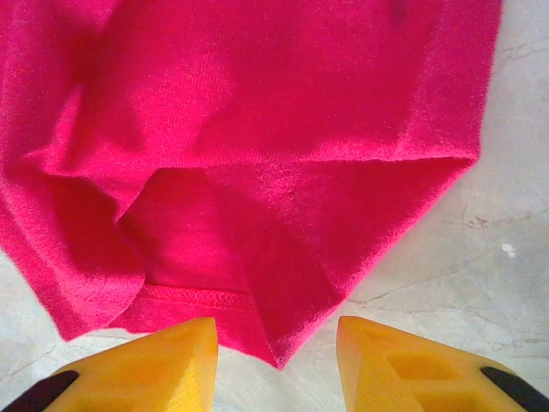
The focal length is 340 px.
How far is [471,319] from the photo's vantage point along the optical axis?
105mm

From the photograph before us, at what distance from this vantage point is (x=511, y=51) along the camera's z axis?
80 millimetres

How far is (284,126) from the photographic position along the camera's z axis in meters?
0.087

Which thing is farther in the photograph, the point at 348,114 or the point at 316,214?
the point at 316,214

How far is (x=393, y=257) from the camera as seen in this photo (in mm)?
106

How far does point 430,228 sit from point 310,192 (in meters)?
0.037

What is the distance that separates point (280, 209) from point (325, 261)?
2.2 cm

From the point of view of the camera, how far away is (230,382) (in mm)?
144

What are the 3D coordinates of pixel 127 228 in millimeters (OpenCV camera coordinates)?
(-56, 8, 130)

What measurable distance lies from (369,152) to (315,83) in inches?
0.87

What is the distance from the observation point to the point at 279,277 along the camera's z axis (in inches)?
4.57

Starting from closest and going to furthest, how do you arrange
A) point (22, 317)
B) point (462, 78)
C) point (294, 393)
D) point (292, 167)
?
1. point (462, 78)
2. point (292, 167)
3. point (294, 393)
4. point (22, 317)

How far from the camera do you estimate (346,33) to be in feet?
0.269

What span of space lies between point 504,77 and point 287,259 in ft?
0.257

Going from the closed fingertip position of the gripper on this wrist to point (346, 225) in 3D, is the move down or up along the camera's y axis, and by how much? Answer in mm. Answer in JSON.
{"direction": "up", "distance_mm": 29}

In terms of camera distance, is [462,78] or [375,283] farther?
[375,283]

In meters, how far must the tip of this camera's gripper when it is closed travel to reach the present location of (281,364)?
0.032

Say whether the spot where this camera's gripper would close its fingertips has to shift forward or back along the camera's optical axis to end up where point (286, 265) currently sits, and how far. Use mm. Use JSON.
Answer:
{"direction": "forward", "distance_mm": 22}

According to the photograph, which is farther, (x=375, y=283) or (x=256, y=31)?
(x=375, y=283)

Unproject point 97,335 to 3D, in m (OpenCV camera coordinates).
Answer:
(-0.083, 0.061, 0.159)

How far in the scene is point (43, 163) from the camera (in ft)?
0.313

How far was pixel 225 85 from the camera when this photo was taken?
89 mm

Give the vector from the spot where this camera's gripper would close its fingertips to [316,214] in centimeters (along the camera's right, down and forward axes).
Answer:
(1.3, -3.3, 1.4)

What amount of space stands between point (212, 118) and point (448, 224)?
0.242ft

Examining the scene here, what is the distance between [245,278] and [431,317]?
0.063 metres

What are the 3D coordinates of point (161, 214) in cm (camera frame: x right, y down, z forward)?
(-4.0, 0.3, 12.4)

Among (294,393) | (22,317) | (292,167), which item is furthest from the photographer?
(22,317)
